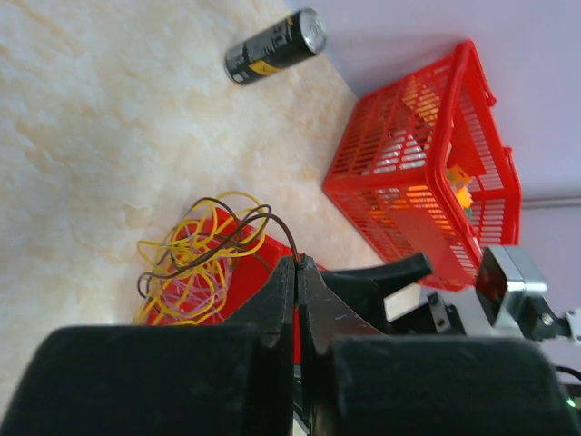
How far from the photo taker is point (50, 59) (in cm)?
35.6

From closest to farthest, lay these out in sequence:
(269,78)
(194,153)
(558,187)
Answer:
(194,153), (269,78), (558,187)

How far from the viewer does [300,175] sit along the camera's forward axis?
2.060 feet

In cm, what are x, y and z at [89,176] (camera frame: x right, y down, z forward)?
(-22.1, -4.5, 37.8)

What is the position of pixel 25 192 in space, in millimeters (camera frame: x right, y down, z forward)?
(-259, -25, 337)

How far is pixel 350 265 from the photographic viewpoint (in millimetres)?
733

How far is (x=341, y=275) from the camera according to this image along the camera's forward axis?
280 millimetres

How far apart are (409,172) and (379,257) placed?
33.7 centimetres

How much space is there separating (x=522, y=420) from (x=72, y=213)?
419mm

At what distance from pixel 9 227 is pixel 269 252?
0.277m

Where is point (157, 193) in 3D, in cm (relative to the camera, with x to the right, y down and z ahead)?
(-16.9, -3.1, 43.4)

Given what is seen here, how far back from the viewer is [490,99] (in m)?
0.685

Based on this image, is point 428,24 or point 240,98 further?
point 428,24

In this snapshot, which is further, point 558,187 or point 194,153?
point 558,187

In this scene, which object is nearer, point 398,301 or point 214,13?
point 214,13

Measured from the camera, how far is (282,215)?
59.2 cm

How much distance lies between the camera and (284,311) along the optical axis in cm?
8.8

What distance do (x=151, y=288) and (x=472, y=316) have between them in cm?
34.3

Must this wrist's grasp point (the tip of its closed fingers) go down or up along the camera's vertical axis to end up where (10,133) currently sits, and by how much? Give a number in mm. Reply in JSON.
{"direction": "up", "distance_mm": 99}

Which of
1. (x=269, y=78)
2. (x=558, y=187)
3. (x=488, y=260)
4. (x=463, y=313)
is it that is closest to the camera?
(x=488, y=260)

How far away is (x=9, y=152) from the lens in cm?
32.9

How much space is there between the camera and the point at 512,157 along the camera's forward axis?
783 mm

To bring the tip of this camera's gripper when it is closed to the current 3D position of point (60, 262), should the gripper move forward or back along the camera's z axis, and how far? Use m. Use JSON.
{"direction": "forward", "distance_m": 0.206}

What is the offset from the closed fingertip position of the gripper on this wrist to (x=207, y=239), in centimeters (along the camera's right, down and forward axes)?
(-10.3, 0.5, 26.5)

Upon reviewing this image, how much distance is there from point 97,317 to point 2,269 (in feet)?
0.327

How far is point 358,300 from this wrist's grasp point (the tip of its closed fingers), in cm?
14.8

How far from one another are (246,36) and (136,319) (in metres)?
0.438
